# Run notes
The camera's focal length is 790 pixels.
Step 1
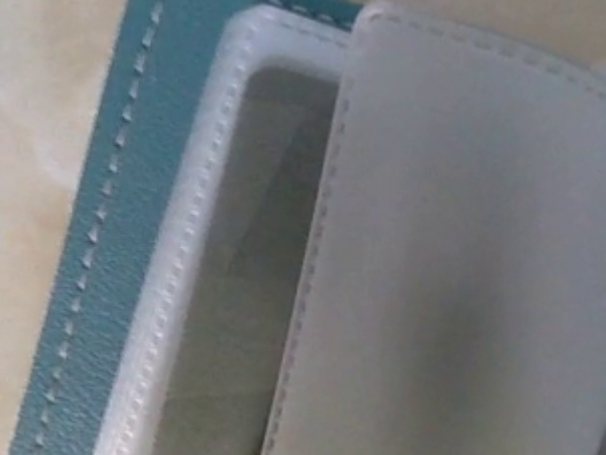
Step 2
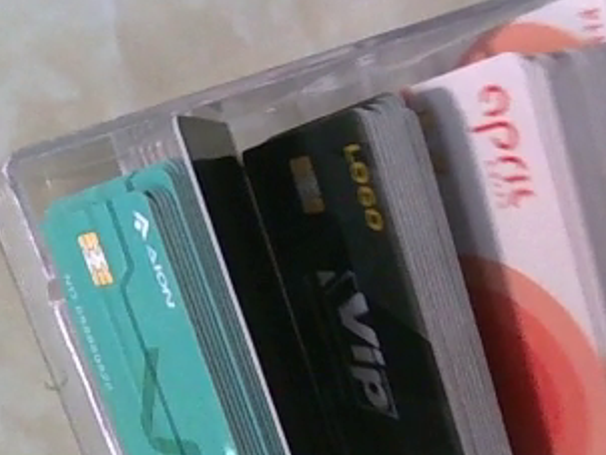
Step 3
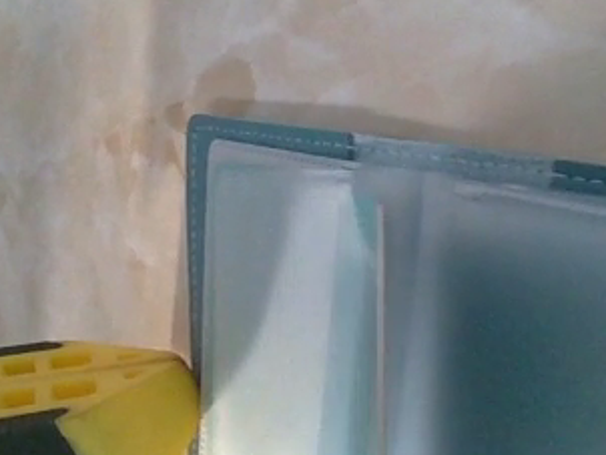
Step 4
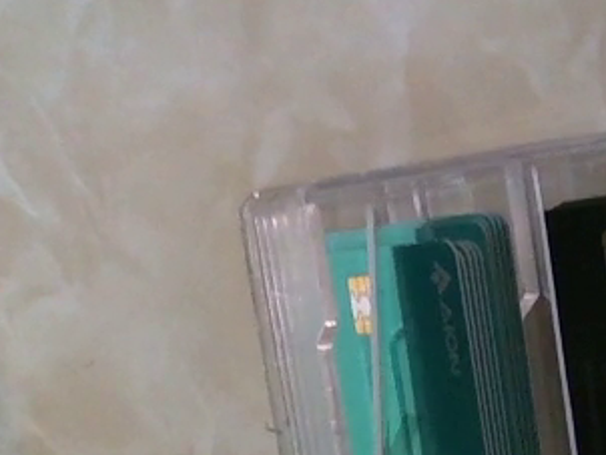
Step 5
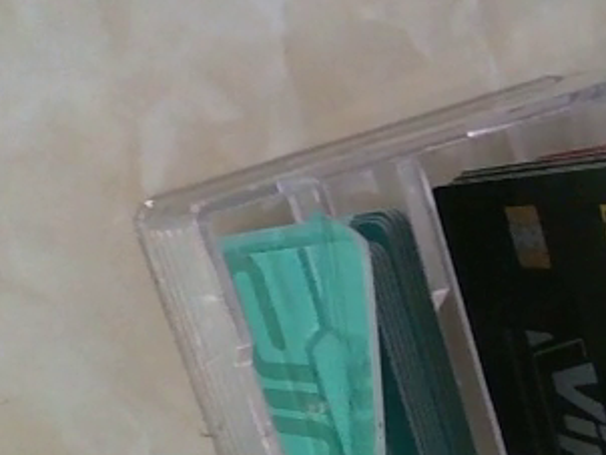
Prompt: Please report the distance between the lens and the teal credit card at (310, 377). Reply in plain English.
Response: 13.6 cm or so.

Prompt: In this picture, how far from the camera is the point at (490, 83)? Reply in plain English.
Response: About 16.9 cm from the camera.

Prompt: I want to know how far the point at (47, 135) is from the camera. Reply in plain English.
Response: It's 16.7 cm away.

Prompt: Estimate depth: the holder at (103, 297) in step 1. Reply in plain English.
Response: It's roughly 9.9 cm from the lens.

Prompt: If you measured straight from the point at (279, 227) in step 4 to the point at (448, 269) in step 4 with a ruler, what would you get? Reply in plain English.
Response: approx 5.8 cm

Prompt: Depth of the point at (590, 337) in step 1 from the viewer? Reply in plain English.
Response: Roughly 8.2 cm.

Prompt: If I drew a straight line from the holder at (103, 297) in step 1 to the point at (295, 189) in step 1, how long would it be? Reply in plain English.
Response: It comes to 2.8 cm.

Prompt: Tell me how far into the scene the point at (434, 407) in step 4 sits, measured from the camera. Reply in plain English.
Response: Maybe 12.8 cm.

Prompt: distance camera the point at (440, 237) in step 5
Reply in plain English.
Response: Looks like 14.8 cm.

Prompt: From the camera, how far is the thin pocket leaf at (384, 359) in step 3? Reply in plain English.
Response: 13.8 cm, roughly.

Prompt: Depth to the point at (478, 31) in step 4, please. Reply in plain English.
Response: I'd say 17.2 cm.

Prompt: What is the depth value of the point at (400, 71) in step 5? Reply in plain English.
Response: Maybe 16.8 cm.

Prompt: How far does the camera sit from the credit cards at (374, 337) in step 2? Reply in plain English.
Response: The depth is 14.6 cm.

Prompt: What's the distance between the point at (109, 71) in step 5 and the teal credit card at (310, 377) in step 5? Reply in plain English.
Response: Just about 7.7 cm.

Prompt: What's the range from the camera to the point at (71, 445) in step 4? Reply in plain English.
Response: Looks like 17.9 cm.

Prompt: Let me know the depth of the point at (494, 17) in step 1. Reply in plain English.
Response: About 9.8 cm.

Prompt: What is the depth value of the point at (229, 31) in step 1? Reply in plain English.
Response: 9.4 cm from the camera.

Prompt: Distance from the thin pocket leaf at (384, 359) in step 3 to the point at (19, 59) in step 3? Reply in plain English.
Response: It's about 20.8 cm.

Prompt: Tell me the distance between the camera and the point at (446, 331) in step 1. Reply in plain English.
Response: The camera is 8.2 cm from the point at (446, 331) in step 1.

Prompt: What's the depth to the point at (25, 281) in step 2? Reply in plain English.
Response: It's roughly 19.0 cm from the lens.

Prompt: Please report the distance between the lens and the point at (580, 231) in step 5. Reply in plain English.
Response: I'd say 11.6 cm.

